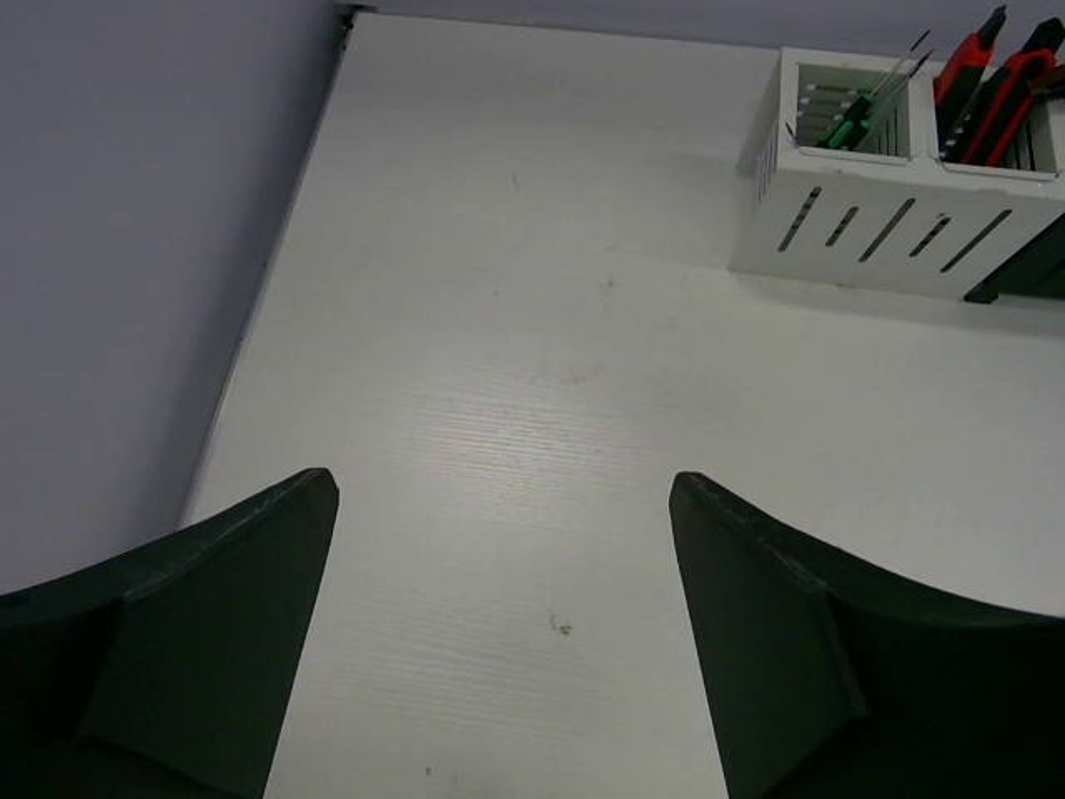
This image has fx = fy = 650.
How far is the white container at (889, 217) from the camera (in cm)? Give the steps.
Real size ~ 15.7 cm
Edge pixels: (890, 290), (920, 73)
Size in the image = sqrt((920 - 890)**2 + (290 - 73)**2) = 219 px
Depth = focal length * real size / size in the image = 650 * 15.7 / 219 = 46.6 cm
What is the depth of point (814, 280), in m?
0.531
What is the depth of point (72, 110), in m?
0.381
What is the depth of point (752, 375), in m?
0.506
